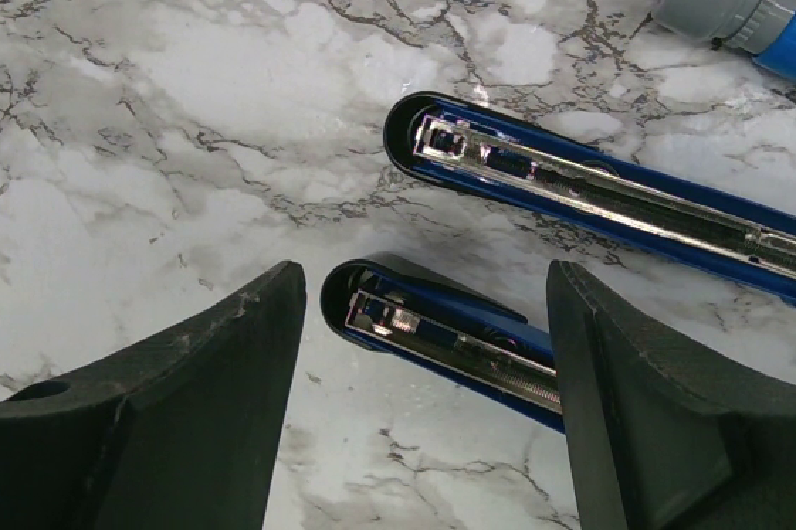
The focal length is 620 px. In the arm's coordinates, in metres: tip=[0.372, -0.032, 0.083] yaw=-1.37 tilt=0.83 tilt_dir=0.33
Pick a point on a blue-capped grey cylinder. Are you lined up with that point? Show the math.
Blue-capped grey cylinder: at (734, 2)
Going straight down, the gripper lands at: (461, 241)
Gap right in the picture ~ 0.081 m
Gap up in the picture ~ 0.072 m
Picture right, in the arm's axes = (cos(yaw), sin(yaw)) = (cos(-1.37), sin(-1.37)) = (0.199, -0.980)
Picture up, in the arm's axes = (-sin(yaw), cos(yaw)) = (0.980, 0.199)
Move = gap right * picture right + gap up * picture up = 0.081 * (0.199, -0.980) + 0.072 * (0.980, 0.199) = (0.087, -0.065) m
New position = tip + move = (0.372, -0.032) + (0.087, -0.065) = (0.459, -0.097) m
Length of the move = sqrt(0.087**2 + (-0.065)**2) = 0.109 m
Lined up (within 0.02 m)? 0.109 >= 0.02, so no
